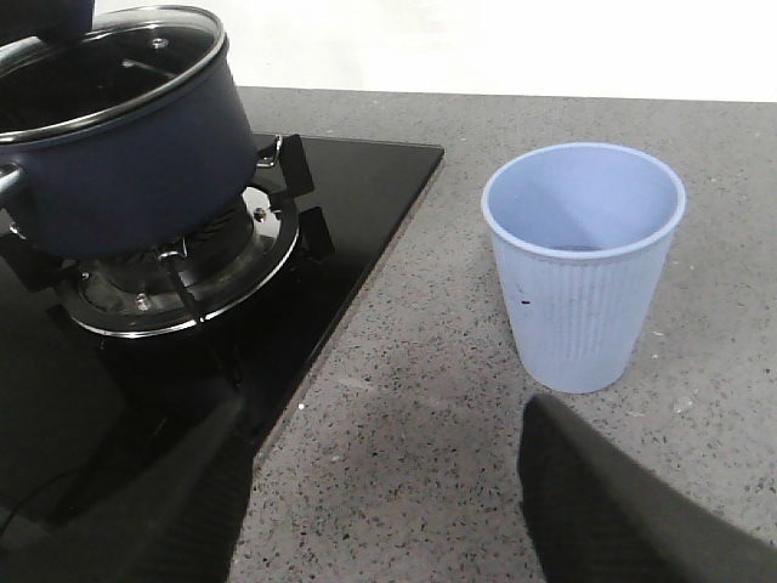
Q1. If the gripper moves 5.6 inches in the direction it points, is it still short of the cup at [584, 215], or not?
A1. Yes.

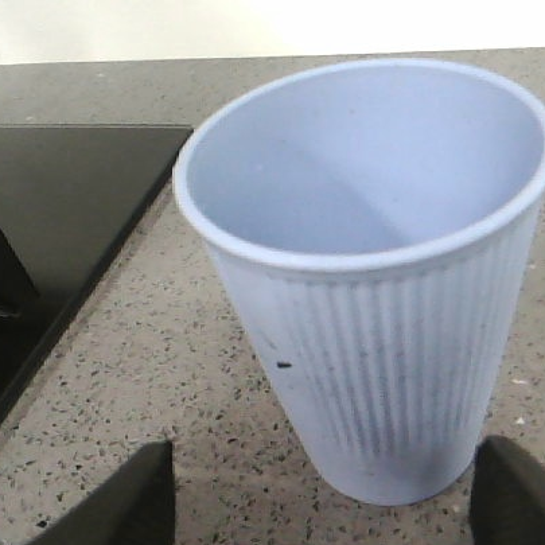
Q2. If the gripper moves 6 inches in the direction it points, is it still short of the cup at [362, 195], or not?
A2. No.

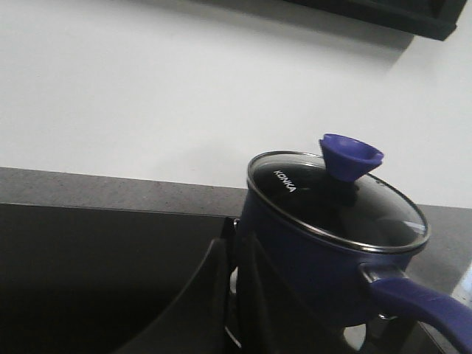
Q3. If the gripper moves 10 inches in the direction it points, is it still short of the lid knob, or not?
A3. No.

